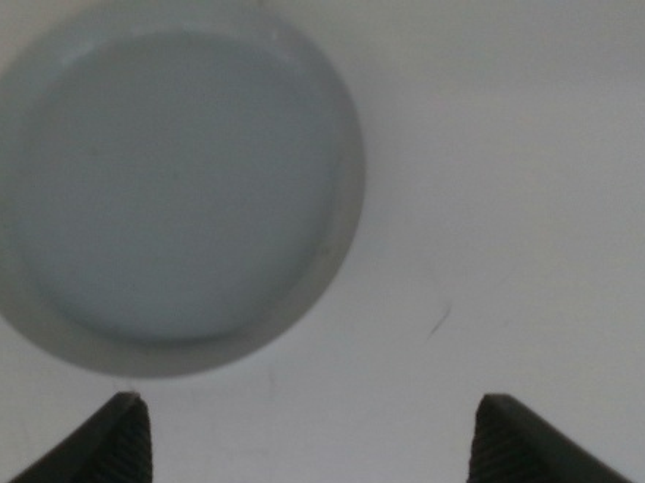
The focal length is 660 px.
[INFO] the grey bowl at (163,185) side relative to gripper (left/right): left
[INFO] the grey bowl at (163,185) camera depth: 32.2 cm
